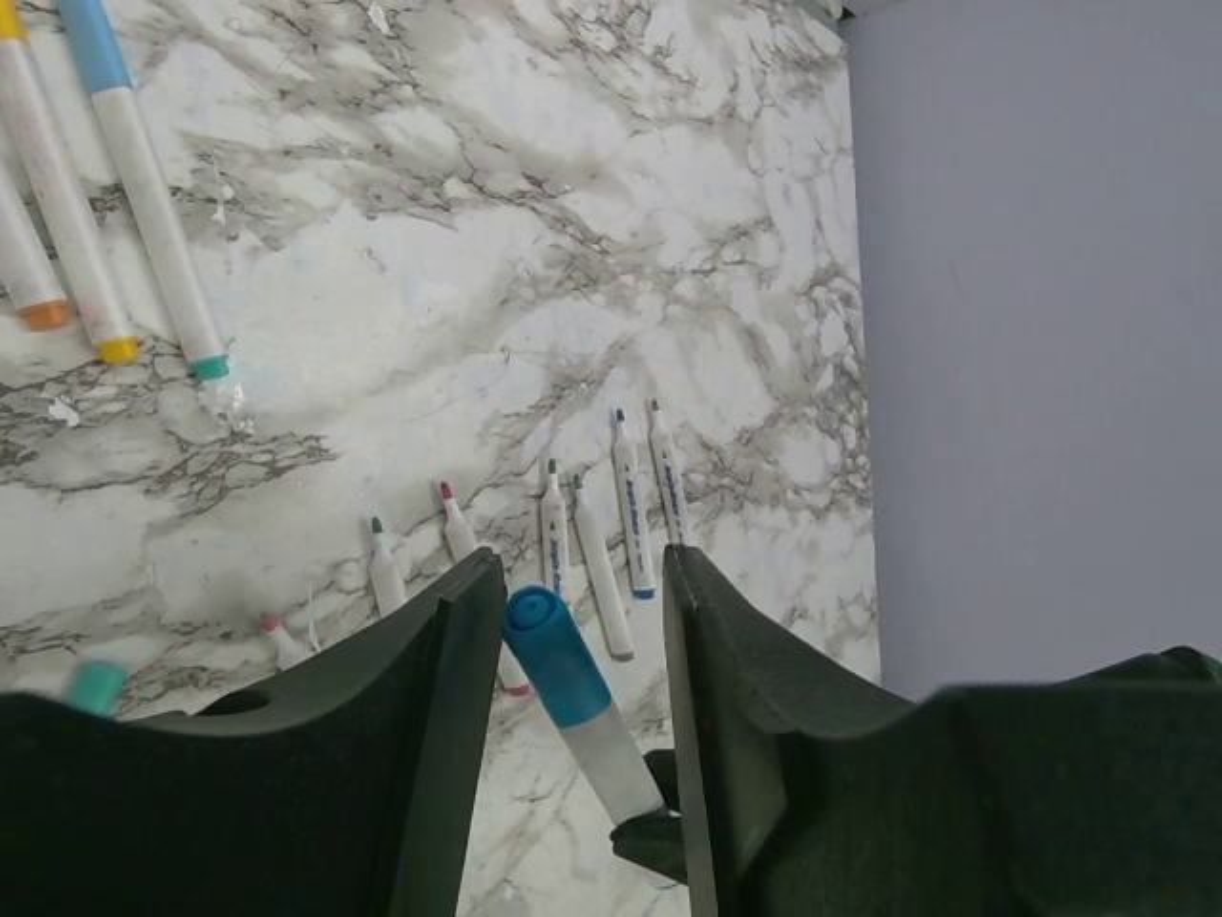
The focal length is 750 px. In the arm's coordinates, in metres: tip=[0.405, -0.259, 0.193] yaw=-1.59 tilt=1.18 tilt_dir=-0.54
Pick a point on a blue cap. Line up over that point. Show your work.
Blue cap: at (541, 631)
Going straight down, the gripper lands at: (211, 541)
Gap right in the picture ≈ -0.014 m, ignoring height (the point only appears right of the landing spot because of the viewpoint)
Gap up in the picture ≈ -0.012 m
Picture right, in the arm's axes = (cos(yaw), sin(yaw)) = (cos(-1.59), sin(-1.59)) = (-0.019, -1.000)
Picture up, in the arm's axes = (-sin(yaw), cos(yaw)) = (1.000, -0.019)
Move = gap right × picture right + gap up × picture up = -0.014 × (-0.019, -1.000) + (-0.012) × (1.000, -0.019) = (-0.012, 0.014) m
Goal = tip + move = (0.405, -0.259) + (-0.012, 0.014) = (0.393, -0.245) m
Distance to move = √((-0.012)² + 0.014²) = 0.018 m
Lined up already (within 0.02 m)? 0.018 < 0.02, so yes
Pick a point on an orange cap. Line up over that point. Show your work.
Orange cap: at (44, 316)
Going straight down, the gripper lands at: (211, 541)
Gap right in the picture ≈ -0.052 m
Gap up in the picture ≈ 0.067 m
Picture right, in the arm's axes = (cos(yaw), sin(yaw)) = (cos(-1.59), sin(-1.59)) = (-0.019, -1.000)
Picture up, in the arm's axes = (-sin(yaw), cos(yaw)) = (1.000, -0.019)
Move = gap right × picture right + gap up × picture up = -0.052 × (-0.019, -1.000) + 0.067 × (1.000, -0.019) = (0.068, 0.051) m
Goal = tip + move = (0.405, -0.259) + (0.068, 0.051) = (0.473, -0.208) m
Distance to move = √(0.068² + 0.051²) = 0.085 m
Lined up already (within 0.02 m)? 0.085 ≥ 0.02, so no
